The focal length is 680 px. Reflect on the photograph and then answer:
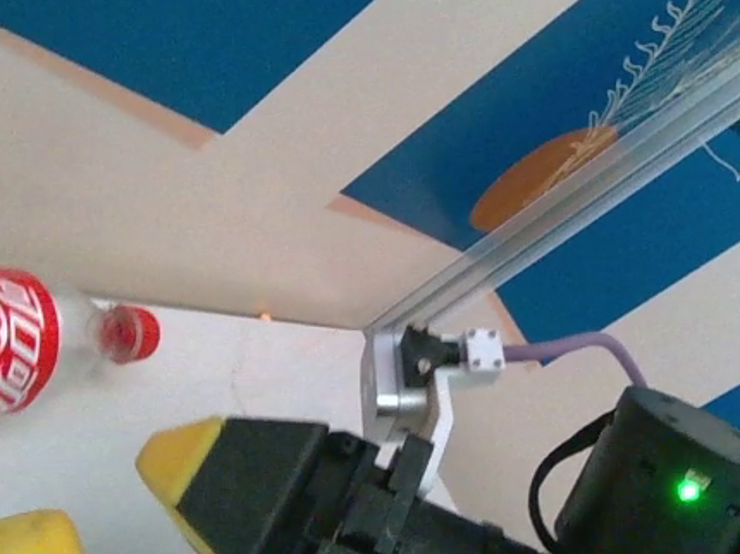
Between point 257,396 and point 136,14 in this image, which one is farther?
point 257,396

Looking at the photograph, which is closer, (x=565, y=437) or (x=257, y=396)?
(x=257, y=396)

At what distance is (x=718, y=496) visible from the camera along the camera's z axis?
19.8 centimetres

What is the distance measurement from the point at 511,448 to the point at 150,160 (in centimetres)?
48.3

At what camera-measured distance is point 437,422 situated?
263 mm

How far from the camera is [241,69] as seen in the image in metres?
0.342

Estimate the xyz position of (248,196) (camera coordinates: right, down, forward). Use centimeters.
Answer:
(-7.6, -5.1, 43.6)

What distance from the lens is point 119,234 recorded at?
15.90 inches

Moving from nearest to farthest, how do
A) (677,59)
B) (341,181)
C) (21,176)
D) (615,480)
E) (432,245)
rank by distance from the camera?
(615,480) < (21,176) < (341,181) < (677,59) < (432,245)

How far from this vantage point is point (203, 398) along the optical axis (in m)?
0.438

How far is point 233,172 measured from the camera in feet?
1.339

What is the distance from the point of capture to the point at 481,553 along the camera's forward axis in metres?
0.233

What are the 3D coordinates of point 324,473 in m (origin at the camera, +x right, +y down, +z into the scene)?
(-0.016, 0.071, 0.243)

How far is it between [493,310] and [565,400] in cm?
12.0

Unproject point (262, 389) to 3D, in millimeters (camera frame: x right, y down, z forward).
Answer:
(-78, 82, 497)

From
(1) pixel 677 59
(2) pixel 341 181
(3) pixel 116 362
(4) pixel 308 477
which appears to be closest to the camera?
(4) pixel 308 477

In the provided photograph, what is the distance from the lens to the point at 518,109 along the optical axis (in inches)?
19.96

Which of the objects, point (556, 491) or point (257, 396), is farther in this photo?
point (556, 491)

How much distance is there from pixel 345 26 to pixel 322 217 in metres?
0.175

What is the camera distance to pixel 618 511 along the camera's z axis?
0.693 feet

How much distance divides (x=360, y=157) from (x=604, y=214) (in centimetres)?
33.2

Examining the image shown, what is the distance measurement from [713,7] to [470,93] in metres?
0.225

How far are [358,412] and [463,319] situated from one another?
19.5 cm
